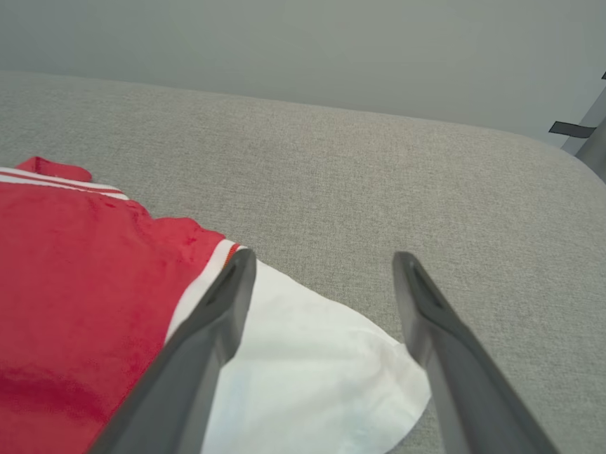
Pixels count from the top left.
[request] How far is the surface at [2, 278] from where the picture was taken? Give it in centimeters. No need to be exact. Just the number.
[reply] 15
[request] How far is the surface at [324, 358] from where the picture was taken? Give it in centimeters. No need to be exact. Just the number.
[reply] 16
[request] How far is the surface at [194, 380] from where the picture was taken? Give it in centimeters. No need to be exact. Just the number.
[reply] 7
[request] How far is the surface at [182, 226] from where the picture was taken? Give it in centimeters. No need to be exact. Just the number.
[reply] 20
